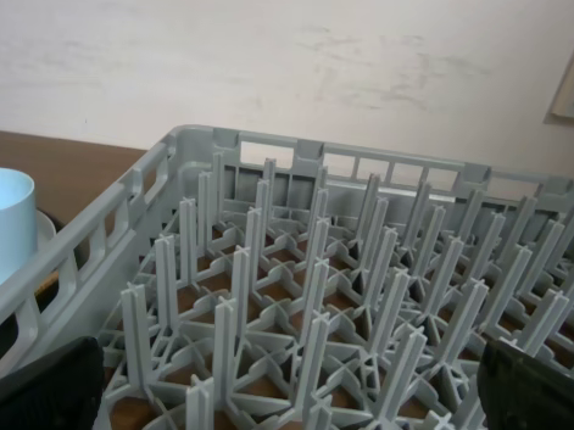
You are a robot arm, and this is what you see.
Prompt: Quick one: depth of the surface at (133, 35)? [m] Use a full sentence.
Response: The distance from the camera to the surface at (133, 35) is 0.556 m.

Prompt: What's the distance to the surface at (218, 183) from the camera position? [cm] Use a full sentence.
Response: In camera coordinates, the surface at (218, 183) has a depth of 45.7 cm.

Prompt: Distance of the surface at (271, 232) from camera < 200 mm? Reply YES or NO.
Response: NO

